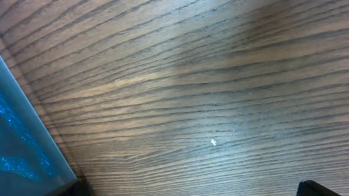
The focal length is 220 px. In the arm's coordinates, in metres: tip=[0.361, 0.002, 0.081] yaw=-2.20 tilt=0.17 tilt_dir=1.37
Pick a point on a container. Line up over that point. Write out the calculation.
Container: at (8, 125)
Going straight down, the gripper lands at: (211, 99)
Error right in the image ≈ -0.185 m
Error up in the image ≈ -0.036 m
Image right, in the arm's axes = (cos(yaw), sin(yaw)) = (cos(-2.20), sin(-2.20)) = (-0.589, -0.808)
Image up, in the arm's axes = (-sin(yaw), cos(yaw)) = (0.808, -0.589)
Move = error right · image right + error up · image up = -0.185 · (-0.589, -0.808) + (-0.036) · (0.808, -0.589) = (0.080, 0.171) m
New position = tip + move = (0.361, 0.002) + (0.080, 0.171) = (0.441, 0.173) m
Distance to move = √(0.080² + 0.171²) = 0.189 m
Lined up to begin with (within 0.02 m)? 0.189 ≥ 0.02, so no
